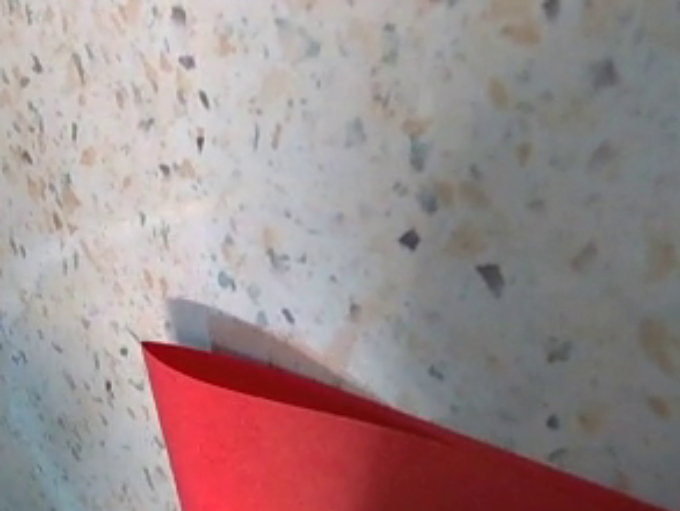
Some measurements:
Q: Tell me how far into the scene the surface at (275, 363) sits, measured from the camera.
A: It's roughly 96 mm from the lens.
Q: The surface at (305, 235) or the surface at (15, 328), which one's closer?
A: The surface at (305, 235), by the look of it.
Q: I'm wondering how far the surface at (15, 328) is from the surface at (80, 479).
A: Around 28 mm, point to point.
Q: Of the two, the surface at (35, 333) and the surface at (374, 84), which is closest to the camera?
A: I'd say the surface at (374, 84).
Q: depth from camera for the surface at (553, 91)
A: I'd say 61 mm.
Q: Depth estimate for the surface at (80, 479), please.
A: Approximately 152 mm.
